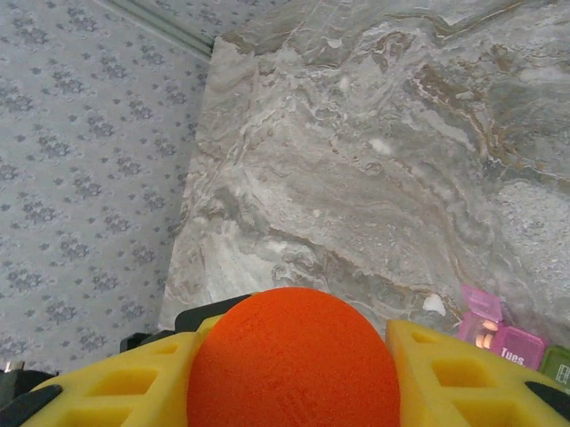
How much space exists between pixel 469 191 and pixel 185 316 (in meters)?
0.279

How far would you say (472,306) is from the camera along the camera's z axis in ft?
0.909

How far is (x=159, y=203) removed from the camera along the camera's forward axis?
73.9 cm

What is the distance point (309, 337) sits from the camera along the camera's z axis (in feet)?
0.254

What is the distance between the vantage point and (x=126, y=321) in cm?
70.7

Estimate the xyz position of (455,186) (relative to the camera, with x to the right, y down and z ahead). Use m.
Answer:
(0.161, -0.026, 0.330)

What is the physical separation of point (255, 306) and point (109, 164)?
0.680m

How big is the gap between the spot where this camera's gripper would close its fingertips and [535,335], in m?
0.267

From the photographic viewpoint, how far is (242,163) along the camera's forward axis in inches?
22.81

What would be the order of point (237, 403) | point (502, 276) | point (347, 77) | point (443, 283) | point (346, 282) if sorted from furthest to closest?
1. point (347, 77)
2. point (346, 282)
3. point (443, 283)
4. point (502, 276)
5. point (237, 403)

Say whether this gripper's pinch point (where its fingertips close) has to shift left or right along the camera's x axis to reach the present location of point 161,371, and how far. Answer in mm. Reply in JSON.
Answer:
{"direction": "left", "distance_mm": 27}

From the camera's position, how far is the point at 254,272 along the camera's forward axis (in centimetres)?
51.2

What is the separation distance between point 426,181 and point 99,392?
0.342 m

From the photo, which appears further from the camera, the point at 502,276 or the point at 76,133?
the point at 76,133

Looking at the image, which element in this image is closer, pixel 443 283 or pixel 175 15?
pixel 443 283

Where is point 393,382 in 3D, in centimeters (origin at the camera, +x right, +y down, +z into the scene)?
(2.3, 3.6, 7.4)

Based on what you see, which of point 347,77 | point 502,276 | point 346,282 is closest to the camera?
point 502,276

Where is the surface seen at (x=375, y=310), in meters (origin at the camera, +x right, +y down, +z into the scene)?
(0.094, 0.102, 0.367)

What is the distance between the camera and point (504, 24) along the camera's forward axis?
322mm

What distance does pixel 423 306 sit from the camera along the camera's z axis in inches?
13.08

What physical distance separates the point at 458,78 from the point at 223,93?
0.441 meters

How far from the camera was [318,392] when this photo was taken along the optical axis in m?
0.073

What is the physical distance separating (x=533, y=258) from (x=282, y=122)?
36.4 cm

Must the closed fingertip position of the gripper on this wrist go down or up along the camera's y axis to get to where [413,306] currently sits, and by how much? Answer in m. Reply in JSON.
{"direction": "down", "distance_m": 0.055}

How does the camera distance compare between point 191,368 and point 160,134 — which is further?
point 160,134

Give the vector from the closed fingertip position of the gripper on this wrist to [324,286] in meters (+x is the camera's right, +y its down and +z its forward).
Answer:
(0.045, 0.051, 0.325)

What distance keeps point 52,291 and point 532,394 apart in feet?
2.384
